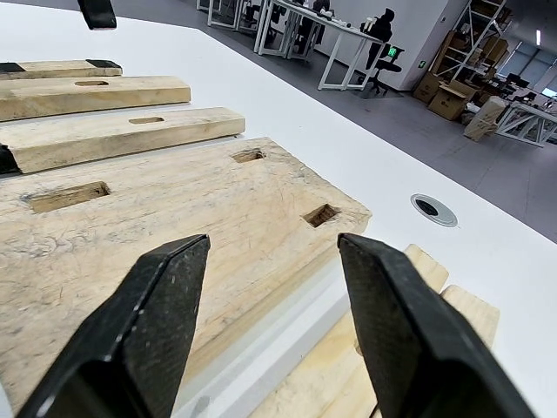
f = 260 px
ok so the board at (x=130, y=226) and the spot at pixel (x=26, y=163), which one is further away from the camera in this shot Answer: spot at pixel (x=26, y=163)
